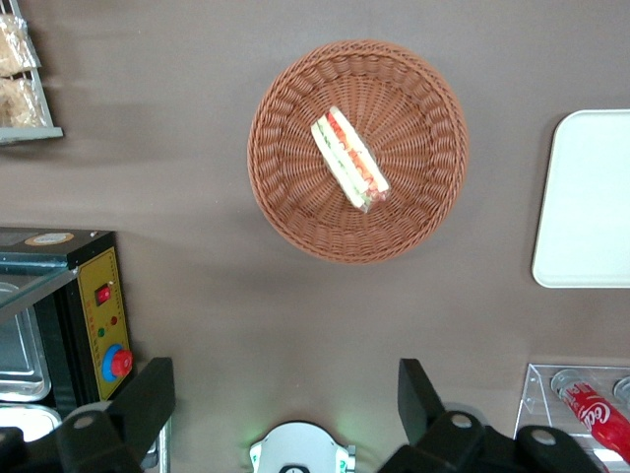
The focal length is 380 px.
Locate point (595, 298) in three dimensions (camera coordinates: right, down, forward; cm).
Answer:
(44.7, 9.1, 61.2)

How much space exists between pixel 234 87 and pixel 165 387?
1.599 ft

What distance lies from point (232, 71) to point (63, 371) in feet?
1.602

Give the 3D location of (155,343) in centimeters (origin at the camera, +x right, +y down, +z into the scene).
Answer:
(-29.0, 18.1, 67.7)

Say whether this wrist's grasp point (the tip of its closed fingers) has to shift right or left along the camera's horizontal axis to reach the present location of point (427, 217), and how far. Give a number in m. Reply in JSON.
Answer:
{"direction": "right", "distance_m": 0.167}

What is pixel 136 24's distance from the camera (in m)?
0.522

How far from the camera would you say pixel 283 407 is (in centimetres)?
70.6

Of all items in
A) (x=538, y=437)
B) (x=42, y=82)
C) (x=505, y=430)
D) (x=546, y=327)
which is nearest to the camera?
(x=538, y=437)

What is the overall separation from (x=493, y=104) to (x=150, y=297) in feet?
2.019

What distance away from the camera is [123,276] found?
0.639m

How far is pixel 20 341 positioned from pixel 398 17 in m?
0.696

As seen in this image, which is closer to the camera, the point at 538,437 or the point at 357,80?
the point at 538,437

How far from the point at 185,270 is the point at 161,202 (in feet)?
0.384

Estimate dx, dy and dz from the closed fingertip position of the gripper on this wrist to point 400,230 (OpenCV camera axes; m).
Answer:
(0.133, -0.069, 0.396)

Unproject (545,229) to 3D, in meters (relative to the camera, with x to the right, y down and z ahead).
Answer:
(0.349, -0.019, 0.581)

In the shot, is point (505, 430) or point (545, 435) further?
point (505, 430)

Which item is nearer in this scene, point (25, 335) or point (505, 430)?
point (25, 335)

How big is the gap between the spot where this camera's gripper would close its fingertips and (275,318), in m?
0.497

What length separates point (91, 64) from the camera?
540 mm

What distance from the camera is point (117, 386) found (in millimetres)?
628

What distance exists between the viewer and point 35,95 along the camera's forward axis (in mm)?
533

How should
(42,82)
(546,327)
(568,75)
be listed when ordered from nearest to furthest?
1. (568,75)
2. (42,82)
3. (546,327)

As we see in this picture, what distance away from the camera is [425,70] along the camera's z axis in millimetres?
472

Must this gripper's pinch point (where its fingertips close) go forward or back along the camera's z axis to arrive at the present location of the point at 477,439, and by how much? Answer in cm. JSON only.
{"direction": "back", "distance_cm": 6.7}

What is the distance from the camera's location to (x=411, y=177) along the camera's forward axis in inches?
21.86

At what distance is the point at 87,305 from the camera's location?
54.3 centimetres

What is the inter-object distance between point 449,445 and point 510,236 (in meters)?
0.564
